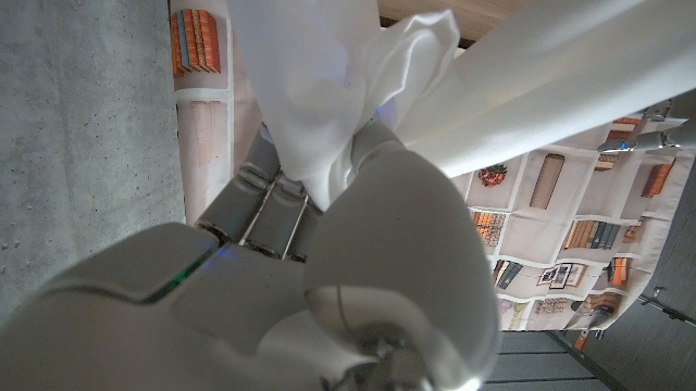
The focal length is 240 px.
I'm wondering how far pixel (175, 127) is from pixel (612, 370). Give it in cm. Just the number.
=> 283.8
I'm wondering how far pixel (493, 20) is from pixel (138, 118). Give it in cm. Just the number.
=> 86.7
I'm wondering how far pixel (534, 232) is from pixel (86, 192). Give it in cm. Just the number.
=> 120.3
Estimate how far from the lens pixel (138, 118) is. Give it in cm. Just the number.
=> 62.0
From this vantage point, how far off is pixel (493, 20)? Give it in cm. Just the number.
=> 51.3
